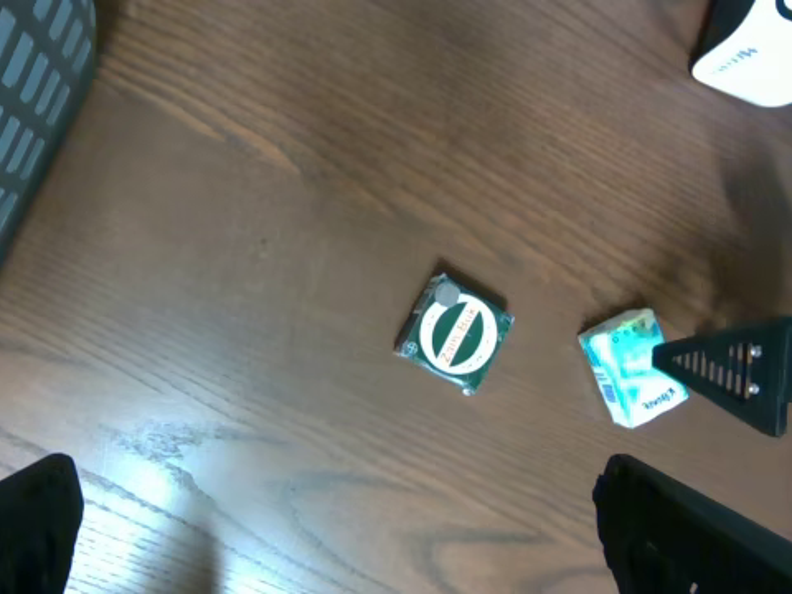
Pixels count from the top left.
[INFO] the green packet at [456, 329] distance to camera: 15 inches.
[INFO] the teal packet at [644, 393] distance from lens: 15 inches.
